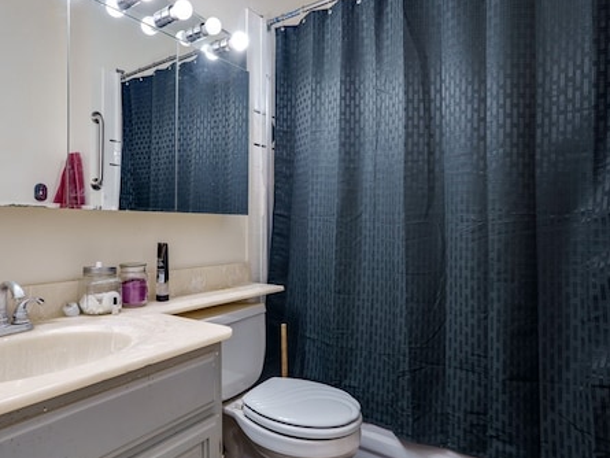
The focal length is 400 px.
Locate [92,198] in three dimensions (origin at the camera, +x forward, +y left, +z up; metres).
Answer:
(1.20, 0.68, 0.10)

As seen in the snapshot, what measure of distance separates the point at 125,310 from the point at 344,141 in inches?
45.6

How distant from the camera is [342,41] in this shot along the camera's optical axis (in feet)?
5.95

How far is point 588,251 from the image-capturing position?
1.40 meters

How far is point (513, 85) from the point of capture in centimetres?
150

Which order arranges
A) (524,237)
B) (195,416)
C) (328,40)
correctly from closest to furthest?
(195,416) → (524,237) → (328,40)

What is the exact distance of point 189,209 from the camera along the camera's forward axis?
1.56 m

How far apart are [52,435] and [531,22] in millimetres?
1841

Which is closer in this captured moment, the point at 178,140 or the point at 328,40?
the point at 178,140

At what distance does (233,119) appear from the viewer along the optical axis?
181cm

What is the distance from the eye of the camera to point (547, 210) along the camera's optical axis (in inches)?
57.7

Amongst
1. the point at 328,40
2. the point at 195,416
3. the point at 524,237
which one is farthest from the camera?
the point at 328,40

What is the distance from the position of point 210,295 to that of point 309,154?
82 centimetres

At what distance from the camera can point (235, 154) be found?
71.6 inches

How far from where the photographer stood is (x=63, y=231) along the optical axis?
115 centimetres

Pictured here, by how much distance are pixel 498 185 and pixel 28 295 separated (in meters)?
1.57

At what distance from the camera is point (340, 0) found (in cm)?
182

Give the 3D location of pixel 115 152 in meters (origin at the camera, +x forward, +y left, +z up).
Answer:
(1.28, 0.65, 0.26)

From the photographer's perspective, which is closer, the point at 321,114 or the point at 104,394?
the point at 104,394

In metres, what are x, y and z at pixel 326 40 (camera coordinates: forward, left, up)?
(1.88, -0.09, 0.88)

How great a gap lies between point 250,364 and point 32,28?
138 cm

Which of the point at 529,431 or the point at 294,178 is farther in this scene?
the point at 294,178

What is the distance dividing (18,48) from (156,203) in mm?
634
